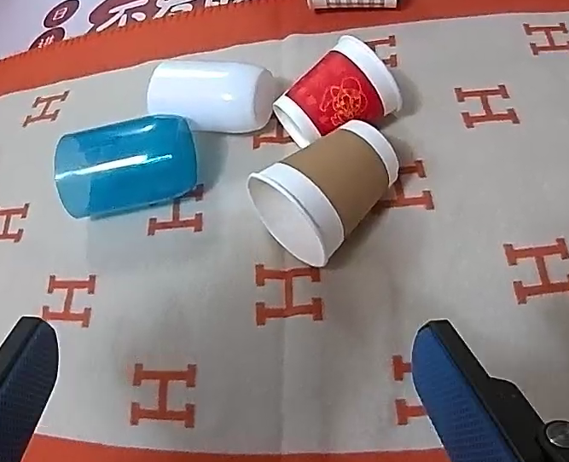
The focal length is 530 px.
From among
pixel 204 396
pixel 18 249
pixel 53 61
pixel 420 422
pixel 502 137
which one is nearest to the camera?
pixel 420 422

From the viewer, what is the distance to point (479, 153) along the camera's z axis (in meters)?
0.392

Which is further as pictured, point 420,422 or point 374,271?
point 374,271

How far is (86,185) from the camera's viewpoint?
394 millimetres

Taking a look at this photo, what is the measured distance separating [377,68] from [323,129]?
62 mm

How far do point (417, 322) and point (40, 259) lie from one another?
1.036 ft

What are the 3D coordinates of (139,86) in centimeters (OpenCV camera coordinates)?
(-15.1, -15.1, 51.9)

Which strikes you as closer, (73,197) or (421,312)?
(421,312)

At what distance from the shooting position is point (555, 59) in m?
0.425

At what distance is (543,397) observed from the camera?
290mm

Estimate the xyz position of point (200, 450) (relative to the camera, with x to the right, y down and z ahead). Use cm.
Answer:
(-5.1, 14.4, 31.7)

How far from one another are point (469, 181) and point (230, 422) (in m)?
0.245

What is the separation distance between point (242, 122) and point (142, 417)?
238mm

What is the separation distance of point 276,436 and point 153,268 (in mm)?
163

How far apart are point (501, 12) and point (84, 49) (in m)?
0.486

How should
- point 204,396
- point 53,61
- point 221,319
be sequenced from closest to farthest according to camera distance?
point 204,396 → point 221,319 → point 53,61

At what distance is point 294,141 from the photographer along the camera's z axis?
0.436 m

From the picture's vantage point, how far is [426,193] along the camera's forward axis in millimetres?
384

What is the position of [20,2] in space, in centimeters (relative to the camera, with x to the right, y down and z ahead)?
(-42.6, -37.2, 71.7)

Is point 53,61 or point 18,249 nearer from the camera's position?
point 18,249

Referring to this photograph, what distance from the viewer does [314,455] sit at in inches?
11.92

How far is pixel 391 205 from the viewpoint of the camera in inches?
15.14

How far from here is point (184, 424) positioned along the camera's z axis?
32.9 centimetres
